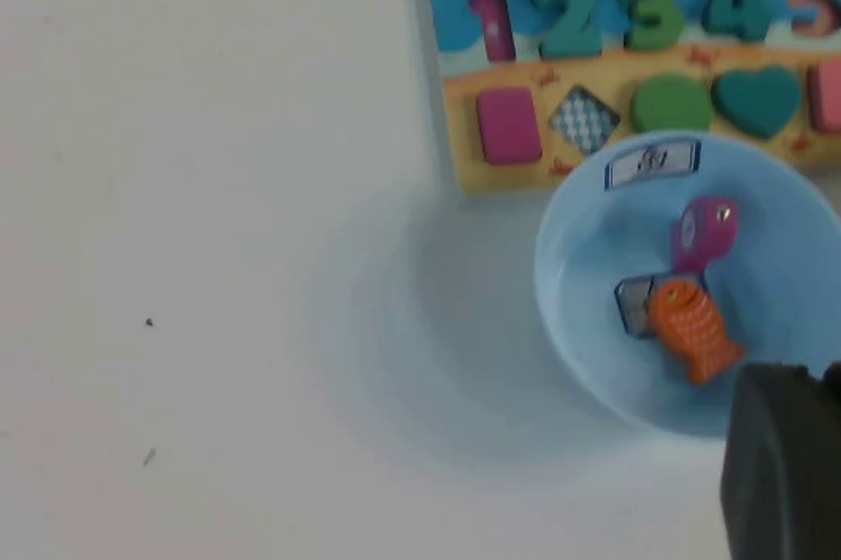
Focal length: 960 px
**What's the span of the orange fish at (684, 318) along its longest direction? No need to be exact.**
4 centimeters

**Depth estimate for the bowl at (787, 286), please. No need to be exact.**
38 centimeters

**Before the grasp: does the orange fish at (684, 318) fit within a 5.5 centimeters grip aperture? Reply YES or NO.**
YES

